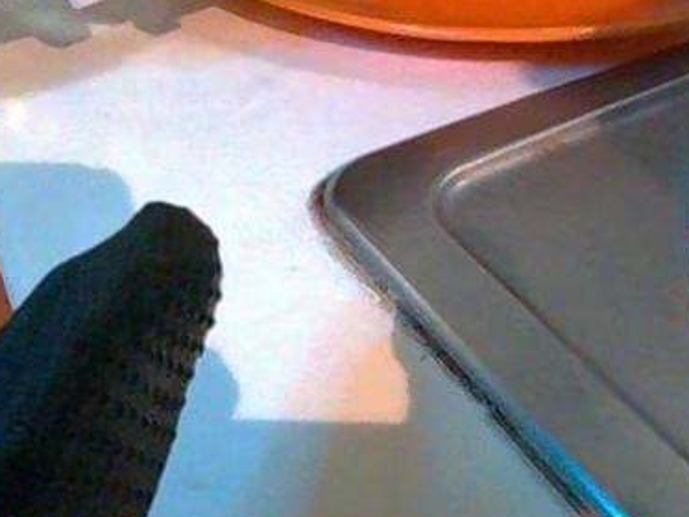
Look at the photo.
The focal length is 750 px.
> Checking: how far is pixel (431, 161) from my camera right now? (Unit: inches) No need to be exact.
Somewhere near 8 in.
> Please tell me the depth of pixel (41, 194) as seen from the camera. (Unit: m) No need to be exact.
Pixel (41, 194) sits about 0.20 m away.
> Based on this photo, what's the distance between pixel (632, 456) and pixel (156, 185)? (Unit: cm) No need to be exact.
Best guess: 13 cm.
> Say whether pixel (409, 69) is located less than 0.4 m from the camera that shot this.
yes
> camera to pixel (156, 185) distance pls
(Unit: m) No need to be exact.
Approximately 0.20 m.
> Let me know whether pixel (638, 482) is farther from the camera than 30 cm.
no
